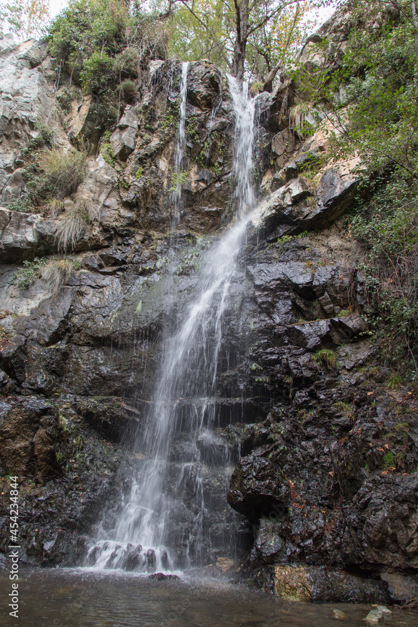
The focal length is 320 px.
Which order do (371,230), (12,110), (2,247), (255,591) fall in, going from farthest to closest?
(12,110) → (2,247) → (371,230) → (255,591)

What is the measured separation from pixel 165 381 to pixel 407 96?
6.97 metres

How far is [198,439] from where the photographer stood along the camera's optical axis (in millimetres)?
5938

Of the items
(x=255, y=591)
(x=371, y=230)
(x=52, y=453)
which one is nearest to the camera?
(x=255, y=591)

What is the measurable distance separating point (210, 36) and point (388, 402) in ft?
58.3

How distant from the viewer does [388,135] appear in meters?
6.11

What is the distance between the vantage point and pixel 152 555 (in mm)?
4434

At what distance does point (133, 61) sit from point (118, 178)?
206 inches

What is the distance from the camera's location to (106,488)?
5469 millimetres

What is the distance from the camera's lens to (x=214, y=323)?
717 centimetres

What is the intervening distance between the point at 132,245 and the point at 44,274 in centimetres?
235

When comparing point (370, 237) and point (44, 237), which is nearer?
point (370, 237)

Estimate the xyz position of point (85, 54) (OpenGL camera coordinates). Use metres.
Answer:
(-4.62, 9.69, -11.90)

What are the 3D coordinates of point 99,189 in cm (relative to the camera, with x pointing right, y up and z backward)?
(-319, 362, -926)

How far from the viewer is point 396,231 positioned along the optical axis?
6.02 m

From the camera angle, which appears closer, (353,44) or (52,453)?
(52,453)

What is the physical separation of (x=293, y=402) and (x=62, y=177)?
8.94m

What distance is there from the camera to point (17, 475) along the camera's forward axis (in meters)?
5.20

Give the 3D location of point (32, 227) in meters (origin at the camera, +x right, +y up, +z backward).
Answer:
(-4.74, 2.31, -8.54)

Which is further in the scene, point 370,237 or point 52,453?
point 370,237

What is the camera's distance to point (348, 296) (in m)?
6.50

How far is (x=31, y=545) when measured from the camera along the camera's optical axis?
4516 mm

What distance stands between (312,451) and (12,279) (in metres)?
8.04
